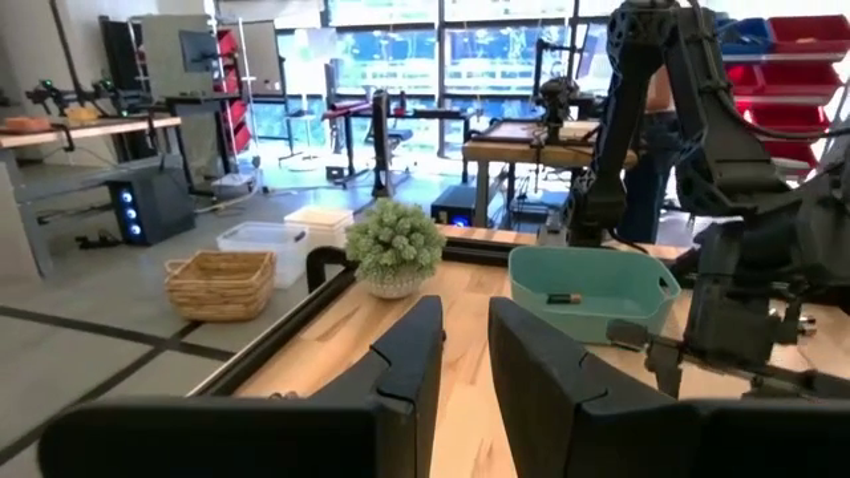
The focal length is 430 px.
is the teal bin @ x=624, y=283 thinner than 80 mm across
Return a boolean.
false
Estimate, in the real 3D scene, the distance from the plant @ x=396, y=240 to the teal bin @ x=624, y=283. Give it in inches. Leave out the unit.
13.4
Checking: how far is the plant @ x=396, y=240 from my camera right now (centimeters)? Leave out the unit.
59.7
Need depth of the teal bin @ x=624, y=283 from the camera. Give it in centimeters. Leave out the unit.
62.9
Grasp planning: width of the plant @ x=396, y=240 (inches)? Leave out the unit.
5.6
